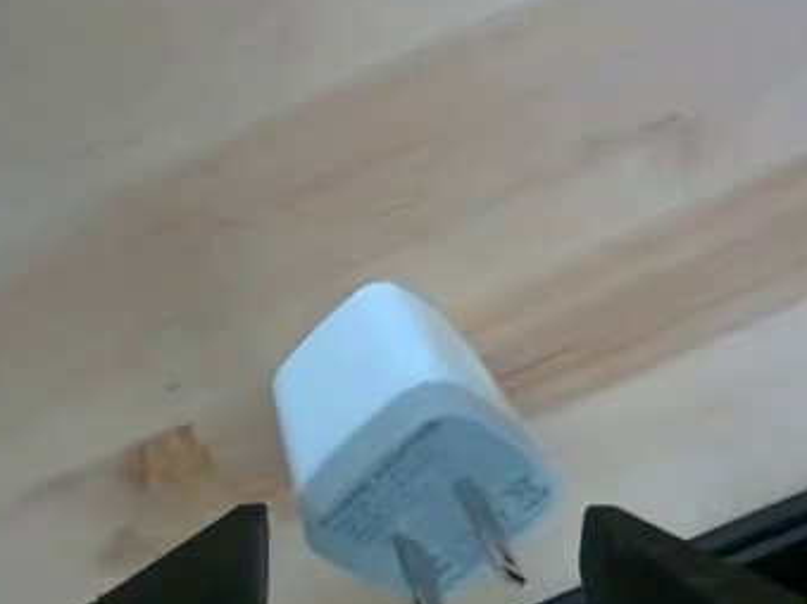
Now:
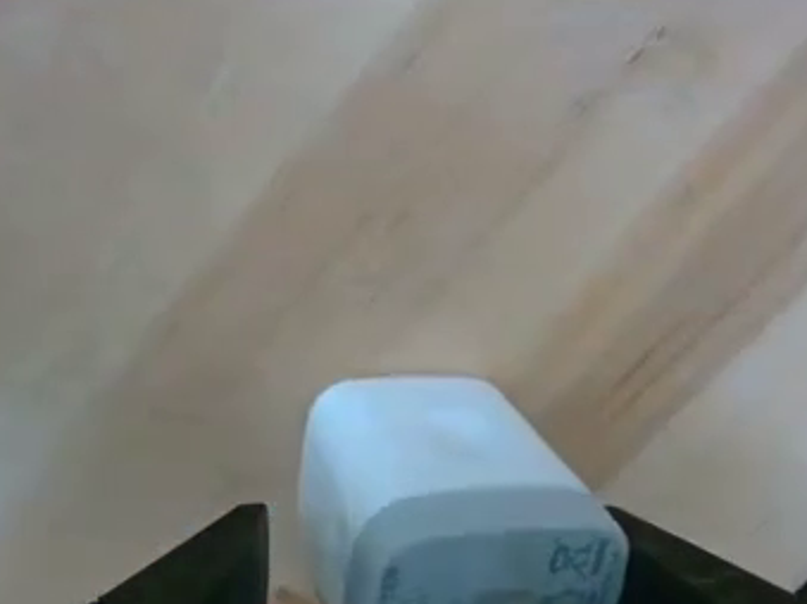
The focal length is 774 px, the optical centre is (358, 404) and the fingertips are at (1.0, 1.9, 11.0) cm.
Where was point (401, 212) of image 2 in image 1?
[433, 155]
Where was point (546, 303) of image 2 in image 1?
[508, 275]
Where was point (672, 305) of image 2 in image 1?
[591, 323]
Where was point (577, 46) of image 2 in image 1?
[614, 97]
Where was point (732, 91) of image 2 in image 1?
[698, 186]
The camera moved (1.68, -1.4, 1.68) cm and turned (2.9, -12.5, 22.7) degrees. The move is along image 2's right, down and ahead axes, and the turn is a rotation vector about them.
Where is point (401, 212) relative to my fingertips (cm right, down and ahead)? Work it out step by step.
Match in image 1: (433, 155)
Lens distortion: small
Corrected for the turn = (433, 155) rotated by (-2.9, 12.5, -22.7) degrees = (504, 147)
Shift in x = 504 - 401 = 103 px
Pixels from centre = 504 - 358 = 146 px
Depth = (focal length * move right - pixels from centre * move ahead) / shift = (774 * 1.68 - 146 * 1.68) / 103 = (1300.32 - 245.28) / 103 = 1055.04 / 103 = 10.2 cm
Right of the camera = (x - centre x) * depth / focal length = (401 - 358) * 10.2 / 774 = 0.6 cm
Down from the camera = (y - centre y) * depth / focal length = (212 - 404) * 10.2 / 774 = -2.5 cm
Offset = (right, down, depth) - fingertips = (0.6, -2.5, 10.2) - (1.0, 1.9, 11.0) = (-0.4, -4.4, -0.8) cm
Between the fingers? no
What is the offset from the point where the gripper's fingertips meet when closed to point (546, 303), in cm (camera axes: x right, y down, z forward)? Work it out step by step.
Match in image 1: (508, 275)
Lens distortion: small
Corrected for the turn = (508, 275) rotated by (-2.9, 12.5, -22.7) degrees = (628, 223)
Shift in x = 628 - 546 = 82 px
Pixels from centre = 628 - 358 = 270 px
Depth = (focal length * move right - pixels from centre * move ahead) / shift = (774 * 1.68 - 270 * 1.68) / 82 = (1300.32 - 453.6) / 82 = 846.72 / 82 = 10.3 cm
Right of the camera = (x - centre x) * depth / focal length = (546 - 358) * 10.3 / 774 = 2.5 cm
Down from the camera = (y - centre y) * depth / focal length = (303 - 404) * 10.3 / 774 = -1.3 cm
Offset = (right, down, depth) - fingertips = (2.5, -1.3, 10.3) - (1.0, 1.9, 11.0) = (1.5, -3.2, -0.7) cm
Between the fingers? no
